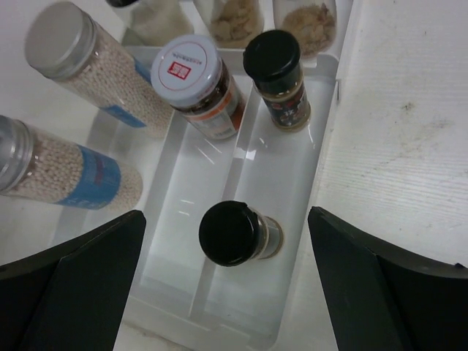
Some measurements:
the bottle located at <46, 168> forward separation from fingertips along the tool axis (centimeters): 6.9
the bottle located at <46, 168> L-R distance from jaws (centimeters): left 14.2
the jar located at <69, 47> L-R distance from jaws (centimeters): left 11.2
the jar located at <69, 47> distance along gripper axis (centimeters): 12.0
